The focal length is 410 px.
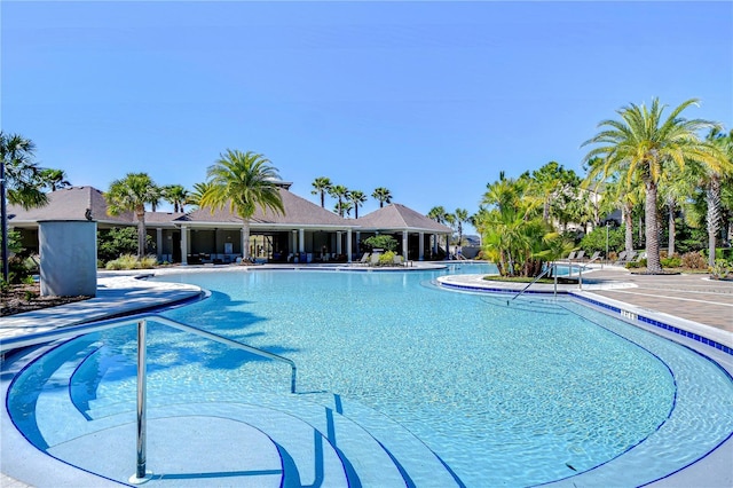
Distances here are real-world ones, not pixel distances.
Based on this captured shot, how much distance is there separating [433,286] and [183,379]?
12037 millimetres

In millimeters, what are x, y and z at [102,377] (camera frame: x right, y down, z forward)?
(-3304, 1670, 5086)

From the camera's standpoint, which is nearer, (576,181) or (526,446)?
(526,446)

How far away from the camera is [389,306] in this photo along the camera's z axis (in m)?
11.1

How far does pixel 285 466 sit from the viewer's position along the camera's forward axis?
2.71 metres

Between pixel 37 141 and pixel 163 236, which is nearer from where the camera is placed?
pixel 37 141

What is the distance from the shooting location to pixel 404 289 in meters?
15.4

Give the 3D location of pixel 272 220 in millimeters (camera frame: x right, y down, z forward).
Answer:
(-7036, -1748, 30266)

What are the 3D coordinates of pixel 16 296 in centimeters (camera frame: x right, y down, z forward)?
(-875, 130, 1016)

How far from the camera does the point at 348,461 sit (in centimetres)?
300

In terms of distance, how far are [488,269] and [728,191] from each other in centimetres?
1346

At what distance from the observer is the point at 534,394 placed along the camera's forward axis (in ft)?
15.3

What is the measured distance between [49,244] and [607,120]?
2231cm

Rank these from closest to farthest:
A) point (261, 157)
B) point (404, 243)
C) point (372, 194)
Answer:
1. point (261, 157)
2. point (404, 243)
3. point (372, 194)

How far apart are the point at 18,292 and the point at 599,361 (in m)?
13.5

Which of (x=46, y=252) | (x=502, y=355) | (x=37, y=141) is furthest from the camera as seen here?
(x=37, y=141)

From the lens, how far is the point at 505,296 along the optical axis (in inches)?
506

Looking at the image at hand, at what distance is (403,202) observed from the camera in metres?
43.1

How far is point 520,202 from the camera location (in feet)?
56.0

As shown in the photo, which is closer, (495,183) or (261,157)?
(495,183)

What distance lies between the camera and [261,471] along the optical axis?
2604mm

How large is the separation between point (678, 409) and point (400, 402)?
9.27ft

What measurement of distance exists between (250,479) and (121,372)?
12.2 ft
